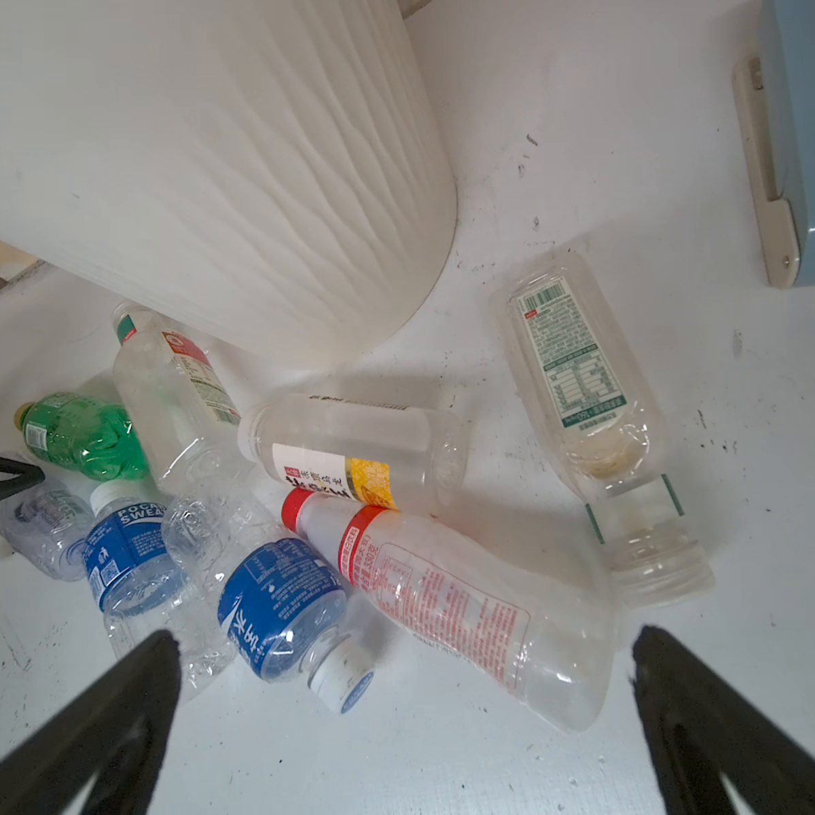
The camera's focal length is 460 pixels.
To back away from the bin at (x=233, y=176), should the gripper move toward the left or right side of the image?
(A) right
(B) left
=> (A) right
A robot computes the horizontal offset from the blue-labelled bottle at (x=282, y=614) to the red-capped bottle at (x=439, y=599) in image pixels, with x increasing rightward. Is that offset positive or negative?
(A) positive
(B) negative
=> (A) positive
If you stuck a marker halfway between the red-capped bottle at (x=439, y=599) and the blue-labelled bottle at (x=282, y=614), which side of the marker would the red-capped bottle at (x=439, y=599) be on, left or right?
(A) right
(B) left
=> (A) right
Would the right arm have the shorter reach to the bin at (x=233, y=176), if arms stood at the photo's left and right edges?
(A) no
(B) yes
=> (A) no
